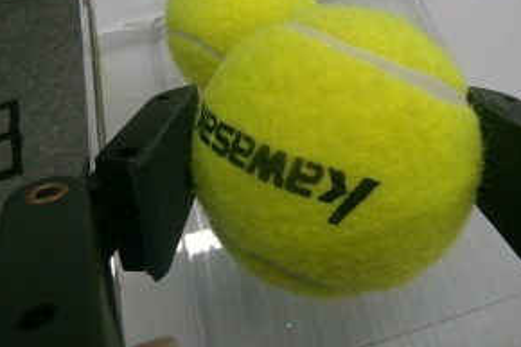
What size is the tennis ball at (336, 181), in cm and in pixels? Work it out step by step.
Real span ≈ 6.7 cm
Opposite edges: (336, 8), (336, 295)
Span in pixels = 295 − 8 = 287 px
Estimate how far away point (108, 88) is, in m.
0.199
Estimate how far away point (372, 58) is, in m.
0.082
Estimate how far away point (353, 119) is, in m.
0.078
